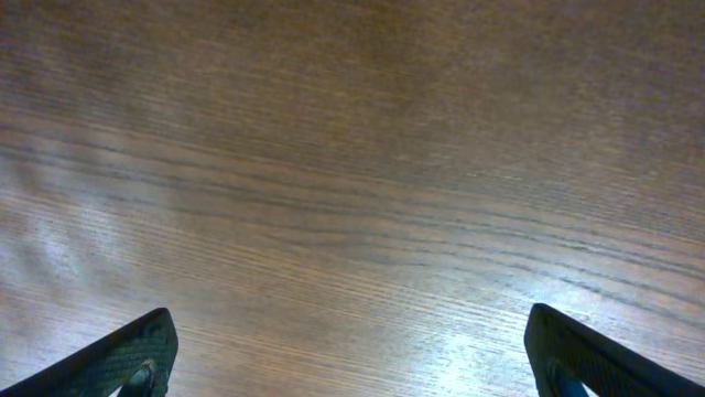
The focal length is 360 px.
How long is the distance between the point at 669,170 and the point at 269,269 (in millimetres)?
175

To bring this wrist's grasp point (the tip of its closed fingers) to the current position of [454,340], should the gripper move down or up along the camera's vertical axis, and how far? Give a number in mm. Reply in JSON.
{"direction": "down", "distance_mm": 34}

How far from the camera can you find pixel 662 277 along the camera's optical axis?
16.0 cm

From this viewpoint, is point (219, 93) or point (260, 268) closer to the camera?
point (219, 93)

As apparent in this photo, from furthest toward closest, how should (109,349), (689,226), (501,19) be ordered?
(689,226) → (501,19) → (109,349)

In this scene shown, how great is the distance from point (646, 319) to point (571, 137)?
0.099 m

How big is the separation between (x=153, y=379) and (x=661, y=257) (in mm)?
199

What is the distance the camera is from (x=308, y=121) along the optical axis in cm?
14.4

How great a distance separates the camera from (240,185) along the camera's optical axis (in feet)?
0.500

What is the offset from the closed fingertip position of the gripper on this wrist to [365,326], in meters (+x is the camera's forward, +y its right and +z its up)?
(0.076, 0.006, -0.027)

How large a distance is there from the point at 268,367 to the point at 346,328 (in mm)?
47

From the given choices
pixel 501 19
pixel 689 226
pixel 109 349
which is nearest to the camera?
pixel 109 349

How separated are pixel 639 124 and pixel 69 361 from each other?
0.192 meters

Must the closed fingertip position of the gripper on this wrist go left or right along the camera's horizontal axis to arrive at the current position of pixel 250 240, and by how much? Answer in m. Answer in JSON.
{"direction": "left", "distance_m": 0.045}

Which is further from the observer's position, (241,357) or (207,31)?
(241,357)

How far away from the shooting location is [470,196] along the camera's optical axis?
0.497 ft

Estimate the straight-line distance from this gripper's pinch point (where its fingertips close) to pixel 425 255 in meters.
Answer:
0.073

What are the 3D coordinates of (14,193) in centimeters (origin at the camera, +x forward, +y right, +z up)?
(15.6, -15.0, 0.3)

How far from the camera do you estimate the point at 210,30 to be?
0.442ft

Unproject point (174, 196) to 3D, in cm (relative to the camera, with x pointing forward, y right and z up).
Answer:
(15.5, -7.8, 0.1)

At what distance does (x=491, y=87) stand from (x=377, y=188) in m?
0.060

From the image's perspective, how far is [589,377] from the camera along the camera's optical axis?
7.0 centimetres

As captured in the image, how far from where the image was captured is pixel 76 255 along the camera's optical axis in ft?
0.539

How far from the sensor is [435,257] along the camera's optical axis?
0.525 ft

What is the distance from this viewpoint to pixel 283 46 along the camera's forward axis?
0.446ft

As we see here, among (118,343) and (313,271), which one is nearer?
(118,343)

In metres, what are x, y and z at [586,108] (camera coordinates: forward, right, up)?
(0.140, 0.092, 0.036)
